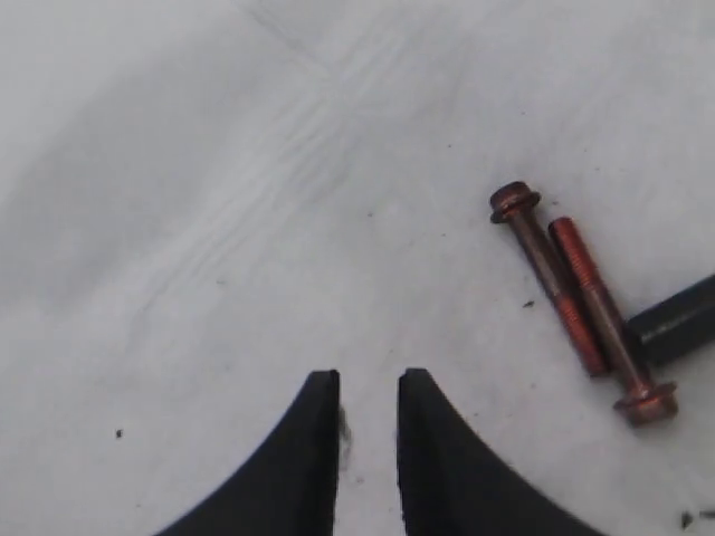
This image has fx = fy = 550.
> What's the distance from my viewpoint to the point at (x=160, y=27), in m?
Approx. 0.324 meters.
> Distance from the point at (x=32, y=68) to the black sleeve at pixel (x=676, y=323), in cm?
Approx. 39.4 centimeters.
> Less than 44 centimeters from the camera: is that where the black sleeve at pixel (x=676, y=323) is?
Yep.
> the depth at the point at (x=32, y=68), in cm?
Approx. 36.4 centimeters.
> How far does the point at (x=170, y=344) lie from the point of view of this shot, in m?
Approx. 0.274 meters.
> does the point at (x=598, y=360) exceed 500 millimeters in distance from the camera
Nope.
